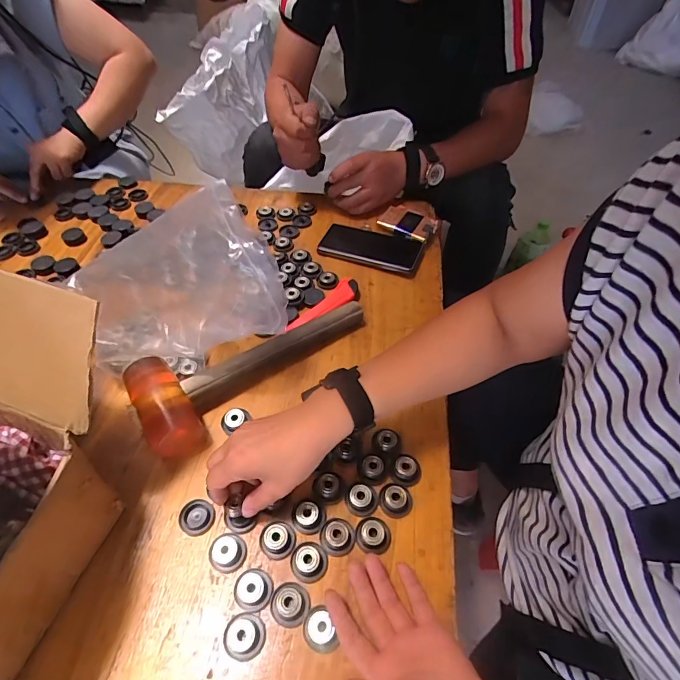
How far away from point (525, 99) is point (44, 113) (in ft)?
3.167

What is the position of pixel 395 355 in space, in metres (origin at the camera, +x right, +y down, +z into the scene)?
(0.052, 0.015, 0.398)

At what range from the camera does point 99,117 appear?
2.861 ft

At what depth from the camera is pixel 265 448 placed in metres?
0.363

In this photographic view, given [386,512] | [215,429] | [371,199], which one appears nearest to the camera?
[386,512]

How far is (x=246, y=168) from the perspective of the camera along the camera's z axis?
104.9cm

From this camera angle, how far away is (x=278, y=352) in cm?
52.0

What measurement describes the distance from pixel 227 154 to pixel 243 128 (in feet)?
0.291

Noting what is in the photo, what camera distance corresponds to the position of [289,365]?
1.796 ft

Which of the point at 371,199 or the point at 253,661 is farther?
the point at 371,199

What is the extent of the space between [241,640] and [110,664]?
109 millimetres

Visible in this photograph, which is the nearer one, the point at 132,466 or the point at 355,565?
the point at 355,565

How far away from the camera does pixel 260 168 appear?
1013 millimetres

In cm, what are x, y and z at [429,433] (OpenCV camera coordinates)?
(9.8, 10.3, 46.8)

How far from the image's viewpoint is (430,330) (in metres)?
0.398

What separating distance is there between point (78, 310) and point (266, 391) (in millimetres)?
237

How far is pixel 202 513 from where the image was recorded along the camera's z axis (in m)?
0.417

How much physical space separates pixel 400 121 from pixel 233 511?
882 mm

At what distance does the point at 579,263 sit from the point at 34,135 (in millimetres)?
1083

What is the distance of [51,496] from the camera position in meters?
0.321

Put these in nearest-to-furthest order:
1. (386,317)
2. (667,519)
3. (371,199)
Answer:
(667,519)
(386,317)
(371,199)

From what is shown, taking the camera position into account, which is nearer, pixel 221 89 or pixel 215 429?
pixel 215 429

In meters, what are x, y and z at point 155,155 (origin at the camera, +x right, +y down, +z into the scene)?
(-0.587, -0.587, 1.350)
